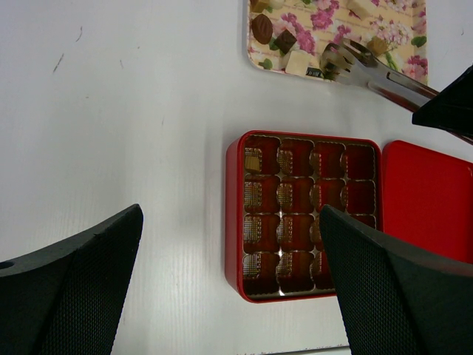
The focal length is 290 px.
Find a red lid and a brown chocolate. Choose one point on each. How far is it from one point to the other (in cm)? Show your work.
Red lid: at (427, 184), depth: about 43.9 cm
Brown chocolate: at (261, 26), depth: about 37.3 cm
Difference in the image plane: about 33.1 cm
Depth difference = 43.9 - 37.3 = 6.6 cm
Straight-line distance = sqrt(difference in the image plane^2 + depth difference^2) = sqrt(33.1^2 + 6.6^2) = 33.8 cm
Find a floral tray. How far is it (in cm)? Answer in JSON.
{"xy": [319, 22], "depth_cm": 40.7}
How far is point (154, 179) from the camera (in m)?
0.33
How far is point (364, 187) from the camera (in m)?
0.36
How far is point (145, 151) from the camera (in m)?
0.33
